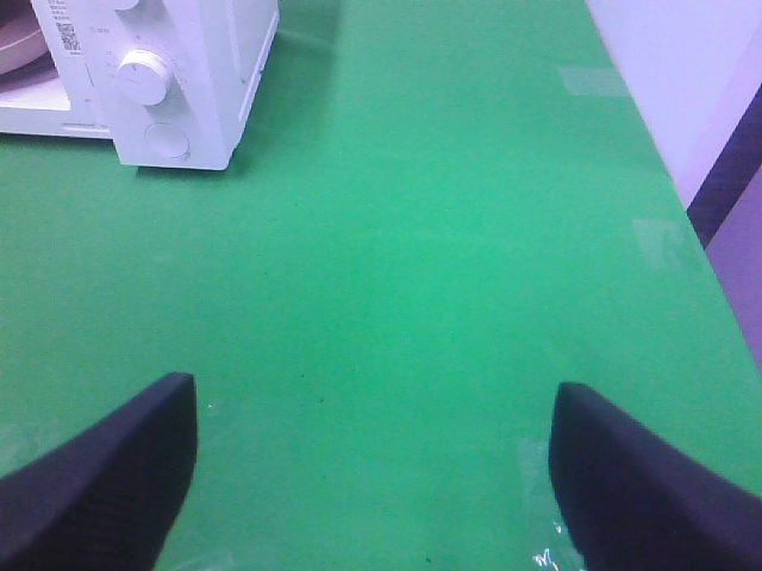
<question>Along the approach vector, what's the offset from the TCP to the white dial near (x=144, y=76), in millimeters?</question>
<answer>~353 millimeters</answer>
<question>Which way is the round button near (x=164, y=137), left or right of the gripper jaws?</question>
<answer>left</answer>
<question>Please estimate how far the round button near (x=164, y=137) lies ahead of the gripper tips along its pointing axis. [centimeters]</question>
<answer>~39.5 centimeters</answer>
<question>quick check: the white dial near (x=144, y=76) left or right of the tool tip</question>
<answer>left</answer>
